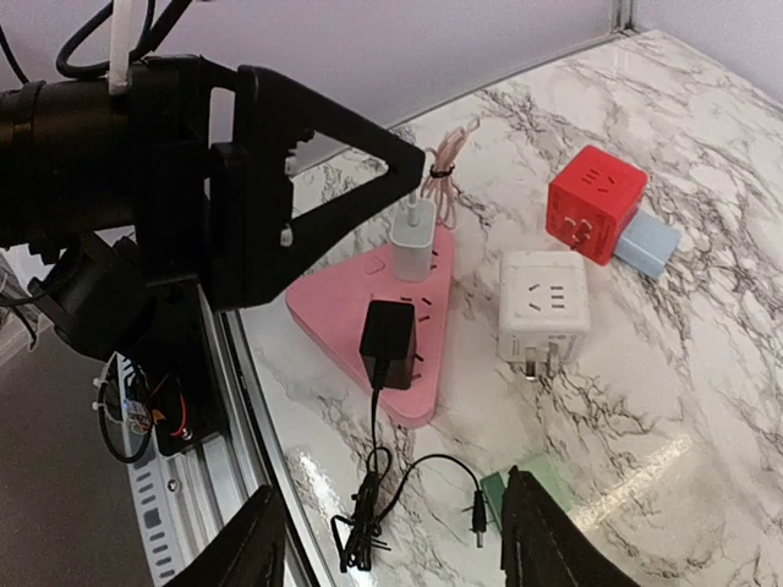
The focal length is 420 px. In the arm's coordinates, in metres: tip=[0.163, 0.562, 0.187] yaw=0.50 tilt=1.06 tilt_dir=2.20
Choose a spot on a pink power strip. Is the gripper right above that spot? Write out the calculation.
Pink power strip: pixel (327, 302)
Where the gripper would land: (450, 525)
Error right in the image: about -0.072 m
Error up in the image: about 0.152 m
Image right, in the arm's axes = (cos(yaw), sin(yaw)) = (cos(0.50), sin(0.50)) = (0.878, 0.479)
Image up, in the arm's axes = (-sin(yaw), cos(yaw)) = (-0.479, 0.878)
Move = error right * image right + error up * image up = -0.072 * (0.878, 0.479) + 0.152 * (-0.479, 0.878) = (-0.136, 0.099) m
Goal = tip + move = (0.163, 0.562) + (-0.136, 0.099) = (0.027, 0.661) m
Length of the move = sqrt((-0.136)^2 + 0.099^2) = 0.168 m
Lined up (within 0.02 m)? 0.168 >= 0.02, so no
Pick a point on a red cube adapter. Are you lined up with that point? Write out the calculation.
Red cube adapter: pixel (596, 192)
Where the gripper would land: (450, 525)
Error right in the image: about 0.131 m
Error up in the image: about 0.198 m
Image right, in the arm's axes = (cos(yaw), sin(yaw)) = (cos(0.50), sin(0.50)) = (0.878, 0.479)
Image up, in the arm's axes = (-sin(yaw), cos(yaw)) = (-0.479, 0.878)
Move = error right * image right + error up * image up = 0.131 * (0.878, 0.479) + 0.198 * (-0.479, 0.878) = (0.020, 0.237) m
Goal = tip + move = (0.163, 0.562) + (0.020, 0.237) = (0.183, 0.799) m
Length of the move = sqrt(0.020^2 + 0.237^2) = 0.238 m
Lined up (within 0.02 m)? 0.238 >= 0.02, so no
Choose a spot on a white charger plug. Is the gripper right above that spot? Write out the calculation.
White charger plug: pixel (545, 305)
Where the gripper would land: (450, 525)
Error right in the image: about 0.071 m
Error up in the image: about 0.116 m
Image right, in the arm's axes = (cos(yaw), sin(yaw)) = (cos(0.50), sin(0.50)) = (0.878, 0.479)
Image up, in the arm's axes = (-sin(yaw), cos(yaw)) = (-0.479, 0.878)
Move = error right * image right + error up * image up = 0.071 * (0.878, 0.479) + 0.116 * (-0.479, 0.878) = (0.007, 0.136) m
Goal = tip + move = (0.163, 0.562) + (0.007, 0.136) = (0.170, 0.698) m
Length of the move = sqrt(0.007^2 + 0.136^2) = 0.136 m
Lined up (within 0.02 m)? 0.136 >= 0.02, so no
